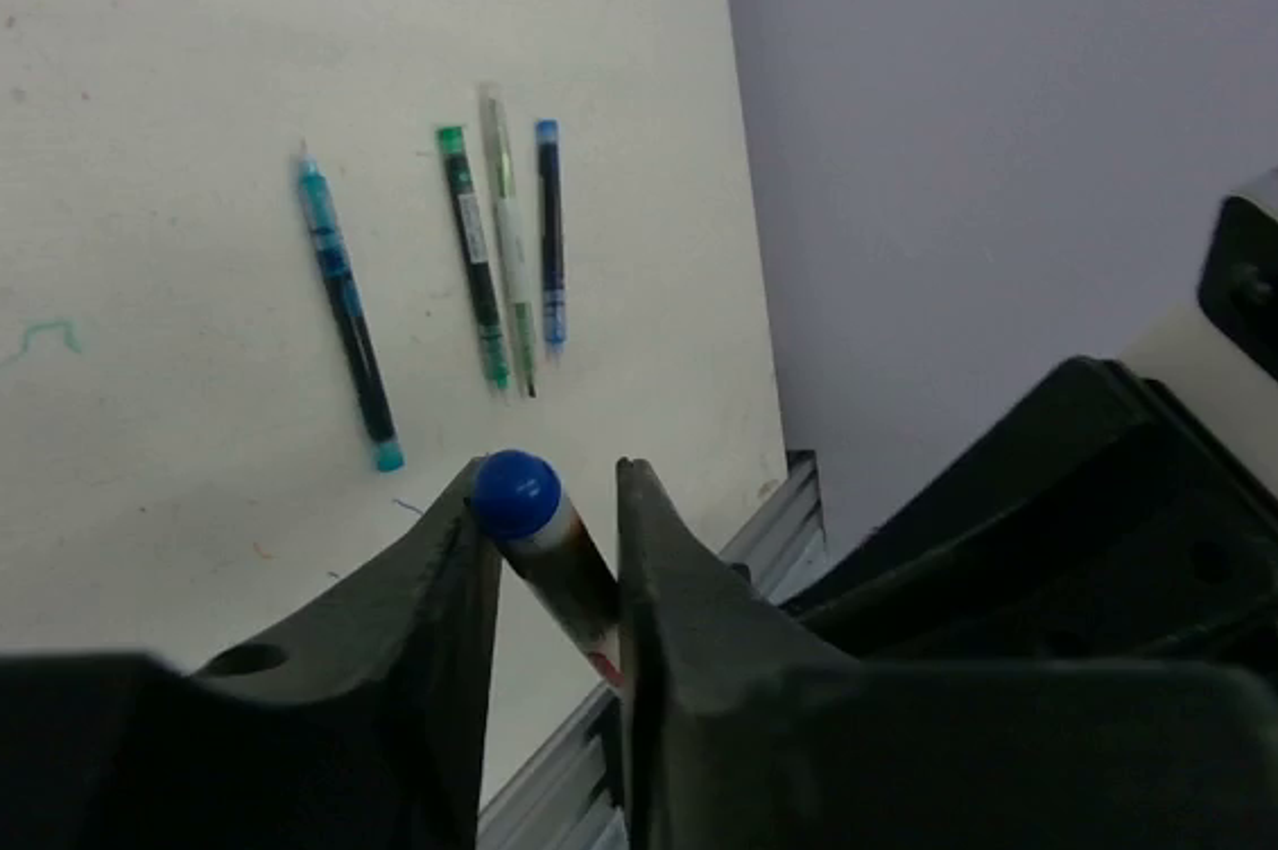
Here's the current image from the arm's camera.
Input: Tell me the distance from the viewpoint to the blue cap seen at (519, 487). (Unit: centimeters) Digits only.
Output: 12
